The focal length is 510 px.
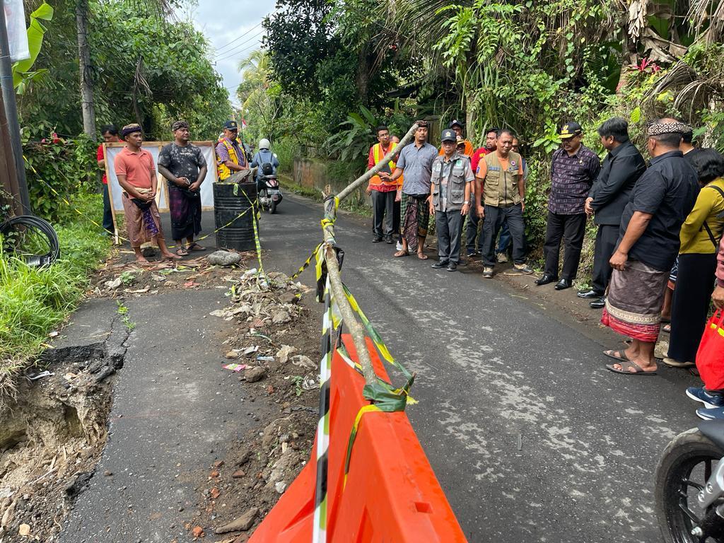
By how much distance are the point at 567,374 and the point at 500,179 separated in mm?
3145

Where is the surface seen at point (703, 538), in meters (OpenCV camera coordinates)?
(1.36, 1.06, 2.05)

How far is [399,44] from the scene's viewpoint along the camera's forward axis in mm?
11430

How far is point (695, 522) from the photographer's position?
2.10 m

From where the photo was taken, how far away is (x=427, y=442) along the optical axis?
3.08 m

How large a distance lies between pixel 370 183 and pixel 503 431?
6.07 meters

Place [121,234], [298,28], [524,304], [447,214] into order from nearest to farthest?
[524,304], [447,214], [121,234], [298,28]

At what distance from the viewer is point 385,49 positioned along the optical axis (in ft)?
38.1

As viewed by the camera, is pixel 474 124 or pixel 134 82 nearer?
pixel 474 124

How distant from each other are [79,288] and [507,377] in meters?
4.54

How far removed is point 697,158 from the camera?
160 inches

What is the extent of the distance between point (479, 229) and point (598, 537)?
229 inches

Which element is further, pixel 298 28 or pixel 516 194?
pixel 298 28

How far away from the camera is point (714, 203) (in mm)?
3711

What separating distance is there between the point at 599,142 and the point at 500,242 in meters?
1.93

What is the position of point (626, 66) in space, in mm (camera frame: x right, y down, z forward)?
(3284, -2545, 6402)

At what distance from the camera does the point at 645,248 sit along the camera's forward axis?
390cm

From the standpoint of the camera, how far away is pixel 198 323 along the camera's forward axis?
4.88m

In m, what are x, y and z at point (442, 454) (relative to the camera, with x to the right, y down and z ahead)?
(0.46, 1.05, 2.97)

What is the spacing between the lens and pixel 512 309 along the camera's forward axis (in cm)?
544

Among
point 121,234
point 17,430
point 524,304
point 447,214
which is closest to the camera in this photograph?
point 17,430

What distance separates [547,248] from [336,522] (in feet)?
17.1

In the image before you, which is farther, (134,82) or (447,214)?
(134,82)
